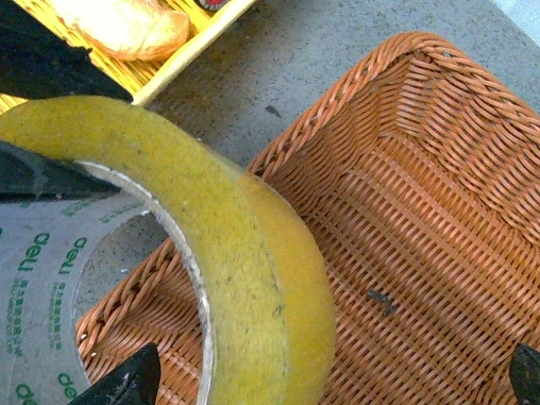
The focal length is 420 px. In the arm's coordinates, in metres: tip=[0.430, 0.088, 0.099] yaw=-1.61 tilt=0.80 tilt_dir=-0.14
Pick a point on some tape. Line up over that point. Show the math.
Tape: pixel (253, 260)
Going straight down, the gripper lands at: (325, 355)
Error right in the image ≈ -0.019 m
Error up in the image ≈ 0.017 m
Image right, in the arm's axes = (cos(yaw), sin(yaw)) = (cos(-1.61), sin(-1.61)) = (-0.039, -0.999)
Image up, in the arm's axes = (-sin(yaw), cos(yaw)) = (0.999, -0.039)
Move = error right * image right + error up * image up = -0.019 * (-0.039, -0.999) + 0.017 * (0.999, -0.039) = (0.018, 0.018) m
Goal = tip + move = (0.430, 0.088) + (0.018, 0.018) = (0.448, 0.106) m
Length of the move = sqrt(0.018^2 + 0.018^2) = 0.025 m
Lined up before the move (within 0.02 m)? 0.025 >= 0.02, so no
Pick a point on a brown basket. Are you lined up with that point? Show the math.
Brown basket: pixel (473, 238)
Going straight down, the gripper lands at: (325, 355)
Error right in the image ≈ 0.139 m
Error up in the image ≈ 0.093 m
Image right, in the arm's axes = (cos(yaw), sin(yaw)) = (cos(-1.61), sin(-1.61)) = (-0.039, -0.999)
Image up, in the arm's axes = (-sin(yaw), cos(yaw)) = (0.999, -0.039)
Move = error right * image right + error up * image up = 0.139 * (-0.039, -0.999) + 0.093 * (0.999, -0.039) = (0.087, -0.142) m
Goal = tip + move = (0.430, 0.088) + (0.087, -0.142) = (0.517, -0.054) m
Length of the move = sqrt(0.087^2 + (-0.142)^2) = 0.167 m
Lined up (within 0.02 m)? 0.167 >= 0.02, so no
